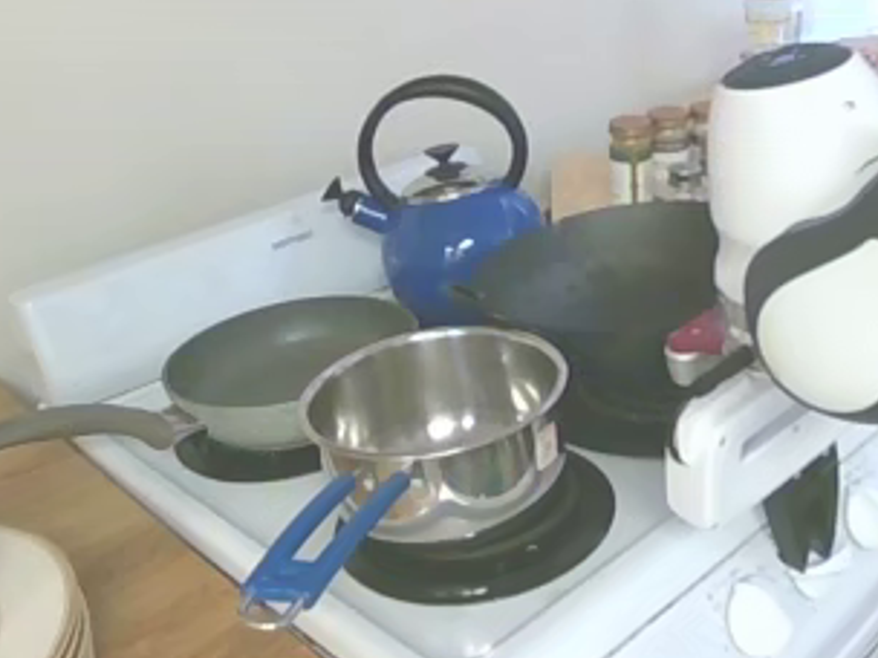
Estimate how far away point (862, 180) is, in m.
0.535
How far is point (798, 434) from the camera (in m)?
0.668
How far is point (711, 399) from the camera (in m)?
0.628
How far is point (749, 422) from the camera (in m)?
0.632
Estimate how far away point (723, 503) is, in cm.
63.9
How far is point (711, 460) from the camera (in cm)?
62.1
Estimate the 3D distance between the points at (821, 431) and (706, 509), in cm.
9.8
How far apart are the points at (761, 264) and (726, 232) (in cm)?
10.3
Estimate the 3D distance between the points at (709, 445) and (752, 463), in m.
0.043
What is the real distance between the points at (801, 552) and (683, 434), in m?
0.169
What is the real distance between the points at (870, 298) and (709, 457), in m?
0.186
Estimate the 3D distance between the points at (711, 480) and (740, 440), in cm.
2.8
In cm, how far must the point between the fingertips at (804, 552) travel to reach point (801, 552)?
2.3
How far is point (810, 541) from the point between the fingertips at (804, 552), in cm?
2.6
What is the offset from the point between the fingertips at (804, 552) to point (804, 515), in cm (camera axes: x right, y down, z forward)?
-0.8, -3.4, -3.6
